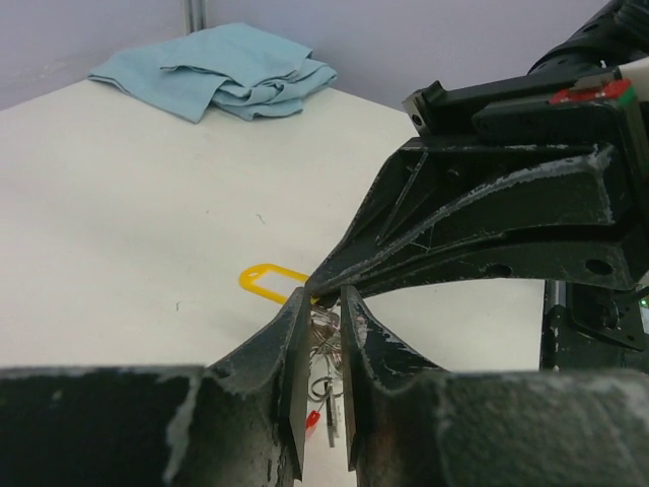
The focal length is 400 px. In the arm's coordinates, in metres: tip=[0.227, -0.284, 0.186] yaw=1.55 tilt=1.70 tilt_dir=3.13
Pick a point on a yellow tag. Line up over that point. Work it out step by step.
Yellow tag: pixel (271, 281)
Spot straight below the gripper: (299, 459)
Gap right in the picture ≈ -0.034 m
Gap up in the picture ≈ 0.154 m
Picture right, in the arm's axes = (cos(yaw), sin(yaw)) = (cos(1.55), sin(1.55)) = (0.021, 1.000)
Picture up, in the arm's axes = (-sin(yaw), cos(yaw)) = (-1.000, 0.021)
Move = gap right × picture right + gap up × picture up = -0.034 × (0.021, 1.000) + 0.154 × (-1.000, 0.021) = (-0.155, -0.031) m
Target = tip + move = (0.227, -0.284) + (-0.155, -0.031) = (0.072, -0.315) m
Length of the move = √((-0.155)² + (-0.031)²) = 0.158 m
Lined up before moving (within 0.02 m)? 0.158 ≥ 0.02, so no
